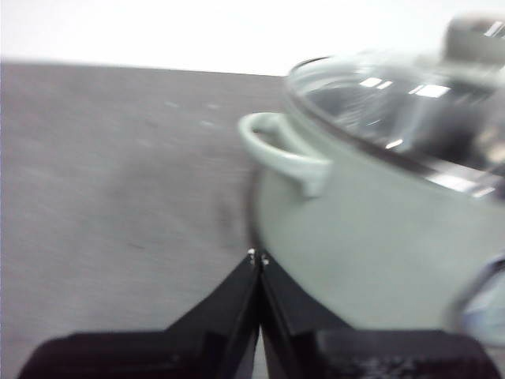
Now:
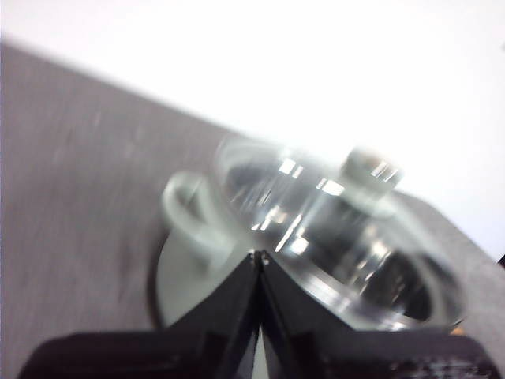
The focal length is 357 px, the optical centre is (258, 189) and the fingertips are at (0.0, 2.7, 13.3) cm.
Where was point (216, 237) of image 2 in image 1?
[309, 158]
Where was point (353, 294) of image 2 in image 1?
[496, 179]
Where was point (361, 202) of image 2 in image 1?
[478, 77]
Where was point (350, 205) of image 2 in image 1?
[464, 83]
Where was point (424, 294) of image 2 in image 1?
out of view
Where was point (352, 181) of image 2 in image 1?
[459, 61]
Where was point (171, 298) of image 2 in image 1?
[275, 233]
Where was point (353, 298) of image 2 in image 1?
[499, 184]
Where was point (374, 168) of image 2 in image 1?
[487, 28]
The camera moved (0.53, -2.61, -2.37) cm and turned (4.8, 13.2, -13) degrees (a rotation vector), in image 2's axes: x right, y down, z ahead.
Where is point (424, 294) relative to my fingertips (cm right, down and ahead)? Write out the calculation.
Match in image 1: out of view, so can't triangulate
Depth: about 31.2 cm
Right of the camera = (x - centre x) * depth / focal length = (424 - 258) * 31.2 / 357 = 14.5 cm
Down from the camera = (y - centre y) * depth / focal length = (294 - 189) * 31.2 / 357 = 9.2 cm
From the fingertips = (right, down, depth) - fingertips = (14.5, 9.2, 31.2) - (0.0, 2.7, 13.3) = (14.5, 6.5, 17.9) cm
Is that point where the fingertips would close? no
